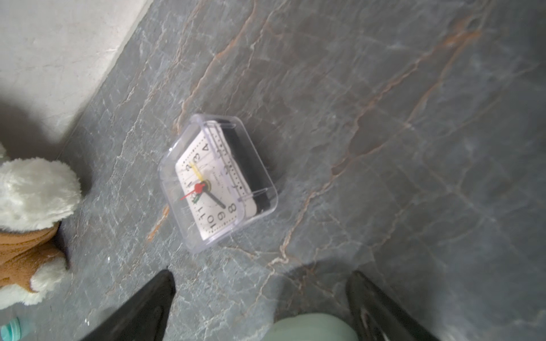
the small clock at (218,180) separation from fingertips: 5.2 centimetres.
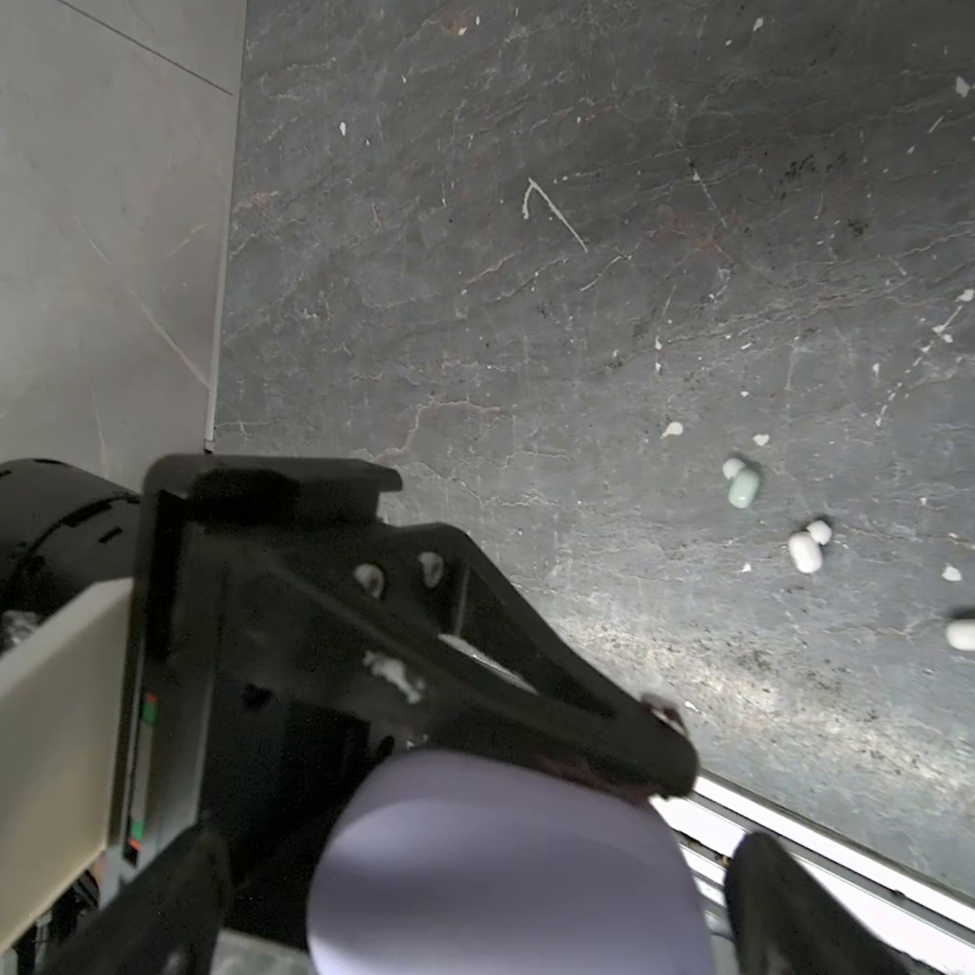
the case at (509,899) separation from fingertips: 0.8 centimetres.
